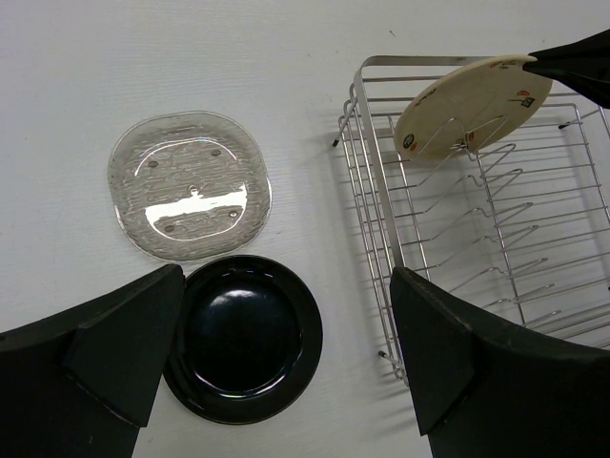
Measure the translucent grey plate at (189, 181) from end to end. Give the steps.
Physical span ≈ 15.1 cm
Endpoints: (113, 204), (264, 166)
Span in pixels = sqrt((264 - 113)^2 + (204 - 166)^2) = 156 px
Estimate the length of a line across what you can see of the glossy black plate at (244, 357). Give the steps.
Physical span ≈ 15.0 cm
Endpoints: (227, 423), (267, 260)
Span in pixels = sqrt((267 - 227)^2 + (423 - 260)^2) = 168 px
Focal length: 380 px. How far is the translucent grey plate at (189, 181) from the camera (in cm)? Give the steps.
Distance from the camera = focal length * physical span / span in pixels = 380 * 15.1 / 156 = 36.8 cm
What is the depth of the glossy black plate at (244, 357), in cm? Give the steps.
Distance from the camera = focal length * physical span / span in pixels = 380 * 15.0 / 168 = 33.9 cm
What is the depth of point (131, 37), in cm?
38.3
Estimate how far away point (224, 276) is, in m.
0.350
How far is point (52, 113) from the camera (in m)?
0.349
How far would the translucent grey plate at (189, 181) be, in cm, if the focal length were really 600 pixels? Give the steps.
Distance from the camera = focal length * physical span / span in pixels = 600 * 15.1 / 156 = 58.1 cm
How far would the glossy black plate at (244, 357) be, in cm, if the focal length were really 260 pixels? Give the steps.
Distance from the camera = focal length * physical span / span in pixels = 260 * 15.0 / 168 = 23.2 cm
